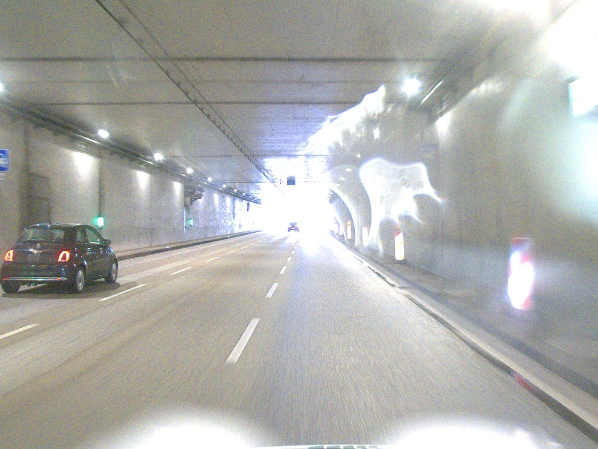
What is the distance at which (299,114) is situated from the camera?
21.0 metres

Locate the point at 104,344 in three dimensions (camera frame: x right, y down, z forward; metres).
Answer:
(-2.50, 1.48, 7.90)

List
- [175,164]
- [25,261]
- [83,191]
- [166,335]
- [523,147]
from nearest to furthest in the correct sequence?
[166,335] → [523,147] → [25,261] → [83,191] → [175,164]

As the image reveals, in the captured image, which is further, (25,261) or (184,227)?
(184,227)

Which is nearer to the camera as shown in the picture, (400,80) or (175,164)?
(400,80)

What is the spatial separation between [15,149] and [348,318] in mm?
13264

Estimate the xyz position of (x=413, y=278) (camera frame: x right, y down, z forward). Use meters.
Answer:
(3.04, 1.36, 15.92)

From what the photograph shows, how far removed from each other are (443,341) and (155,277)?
37.3 ft

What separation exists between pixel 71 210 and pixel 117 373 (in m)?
18.0

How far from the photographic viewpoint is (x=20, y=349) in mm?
7715

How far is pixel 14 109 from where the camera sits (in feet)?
59.2

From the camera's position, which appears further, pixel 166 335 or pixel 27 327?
pixel 27 327

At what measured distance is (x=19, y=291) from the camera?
1206cm

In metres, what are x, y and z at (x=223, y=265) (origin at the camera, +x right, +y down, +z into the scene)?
(-2.80, 1.44, 22.57)

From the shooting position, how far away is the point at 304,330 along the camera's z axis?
8850 mm

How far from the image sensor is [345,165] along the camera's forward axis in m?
40.6

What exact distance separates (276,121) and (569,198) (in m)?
15.5

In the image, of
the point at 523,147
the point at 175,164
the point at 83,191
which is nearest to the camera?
the point at 523,147

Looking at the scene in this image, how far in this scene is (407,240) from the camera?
72.2ft

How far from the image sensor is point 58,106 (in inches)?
758

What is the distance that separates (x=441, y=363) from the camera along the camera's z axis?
6.80 metres

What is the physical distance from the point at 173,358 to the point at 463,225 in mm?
8984

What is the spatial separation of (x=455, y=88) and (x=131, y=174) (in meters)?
20.2
